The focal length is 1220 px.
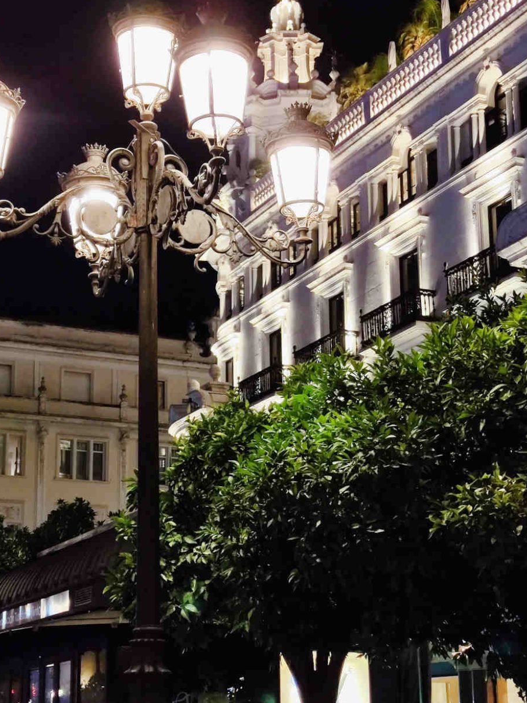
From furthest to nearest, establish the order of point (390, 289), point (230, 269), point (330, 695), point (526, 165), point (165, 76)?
point (230, 269) → point (390, 289) → point (526, 165) → point (330, 695) → point (165, 76)

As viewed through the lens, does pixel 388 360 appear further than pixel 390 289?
No

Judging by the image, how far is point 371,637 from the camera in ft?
41.4

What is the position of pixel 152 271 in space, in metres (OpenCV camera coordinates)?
(-0.81, -0.58, 8.86)

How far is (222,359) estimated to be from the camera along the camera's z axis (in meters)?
41.9

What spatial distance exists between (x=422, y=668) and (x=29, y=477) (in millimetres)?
29627

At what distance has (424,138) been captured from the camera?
3064 centimetres

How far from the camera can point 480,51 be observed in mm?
28292

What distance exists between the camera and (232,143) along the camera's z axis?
42050 mm

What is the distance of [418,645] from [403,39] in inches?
903

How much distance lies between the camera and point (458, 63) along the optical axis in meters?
29.0

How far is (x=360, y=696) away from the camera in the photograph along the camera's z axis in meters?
16.9

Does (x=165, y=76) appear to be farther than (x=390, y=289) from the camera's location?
No

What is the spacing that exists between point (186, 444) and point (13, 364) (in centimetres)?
3604

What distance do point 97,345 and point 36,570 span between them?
104 ft

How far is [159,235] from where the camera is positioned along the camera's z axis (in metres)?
9.06

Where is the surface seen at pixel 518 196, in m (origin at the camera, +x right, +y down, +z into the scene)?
(5.66, -3.44, 27.04)

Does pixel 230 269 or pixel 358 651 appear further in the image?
pixel 230 269

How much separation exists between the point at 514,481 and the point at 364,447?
4.92 ft

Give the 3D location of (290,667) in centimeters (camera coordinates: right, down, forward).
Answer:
(31, 371, 1421)

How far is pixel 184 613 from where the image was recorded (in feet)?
45.2

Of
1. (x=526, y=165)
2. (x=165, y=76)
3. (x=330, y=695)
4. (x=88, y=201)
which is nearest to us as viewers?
(x=165, y=76)

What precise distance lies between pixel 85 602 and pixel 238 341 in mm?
25360
